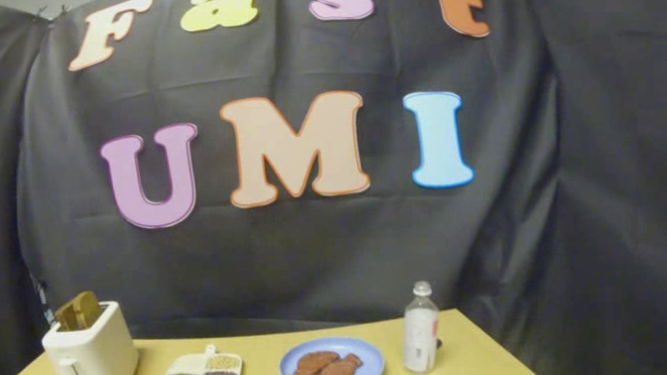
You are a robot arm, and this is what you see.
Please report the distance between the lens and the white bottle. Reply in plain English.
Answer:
About 19.6in from the camera.
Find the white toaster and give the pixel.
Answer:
x=92, y=357
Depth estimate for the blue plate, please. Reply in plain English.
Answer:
Maybe 21.9in.
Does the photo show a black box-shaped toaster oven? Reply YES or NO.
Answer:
NO
